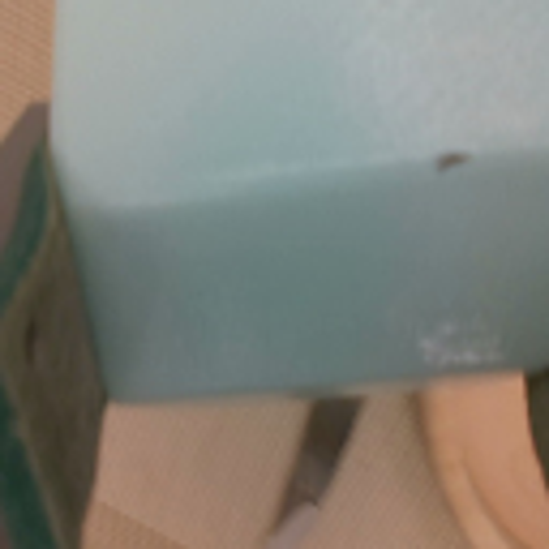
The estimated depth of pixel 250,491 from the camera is 19cm.
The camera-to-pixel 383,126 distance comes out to 7cm.
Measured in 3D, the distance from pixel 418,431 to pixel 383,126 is 15cm.
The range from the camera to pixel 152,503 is 19cm.
